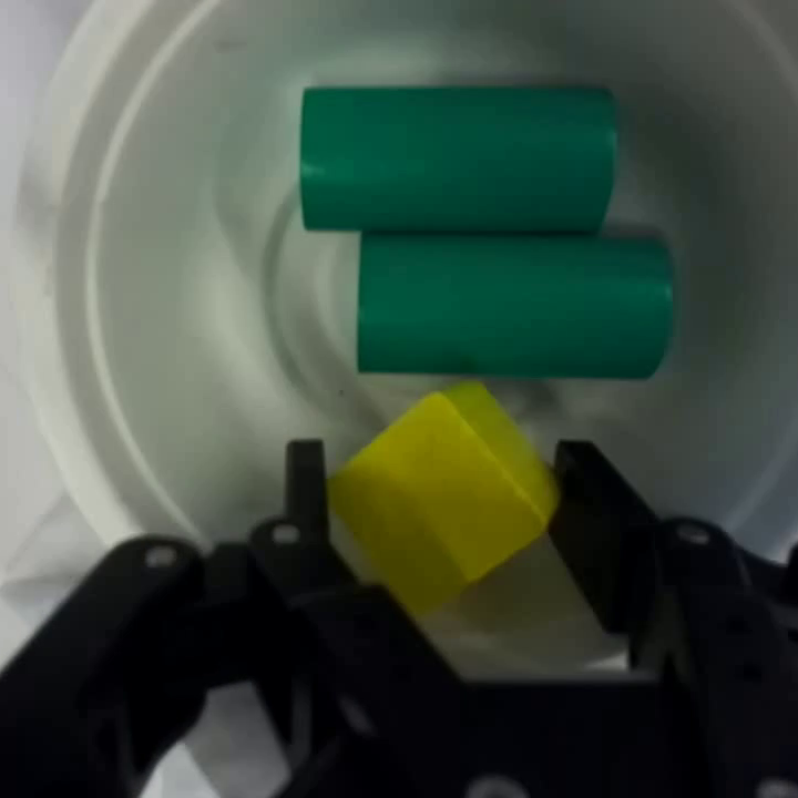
To pick up the yellow block, how wide is it across? -> ~40 millimeters
camera to the yellow block distance pls -> ~149 millimeters
